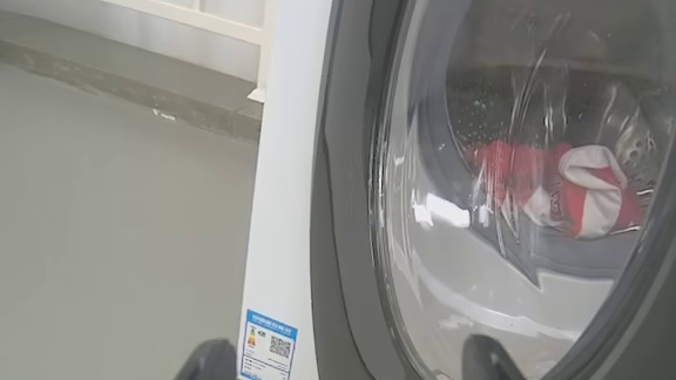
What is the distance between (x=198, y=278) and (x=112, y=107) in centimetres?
81.4

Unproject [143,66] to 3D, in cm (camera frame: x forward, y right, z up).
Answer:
(158.2, -50.4, 31.3)

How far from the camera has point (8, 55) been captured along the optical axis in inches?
63.90

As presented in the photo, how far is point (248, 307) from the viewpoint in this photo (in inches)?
25.84

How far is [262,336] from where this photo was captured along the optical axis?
2.197 feet

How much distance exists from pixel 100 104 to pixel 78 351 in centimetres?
97.9

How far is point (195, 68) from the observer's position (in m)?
1.644

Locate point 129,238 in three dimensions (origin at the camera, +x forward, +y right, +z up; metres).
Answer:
(1.017, -0.367, -0.088)

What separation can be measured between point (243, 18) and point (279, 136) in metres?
1.004

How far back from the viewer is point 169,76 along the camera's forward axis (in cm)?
154.3

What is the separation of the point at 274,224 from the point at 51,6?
4.684 feet

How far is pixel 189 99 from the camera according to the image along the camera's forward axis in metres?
1.464

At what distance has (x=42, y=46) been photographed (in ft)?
5.221

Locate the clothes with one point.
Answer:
(565, 185)

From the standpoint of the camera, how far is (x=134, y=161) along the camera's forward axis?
1.301 m
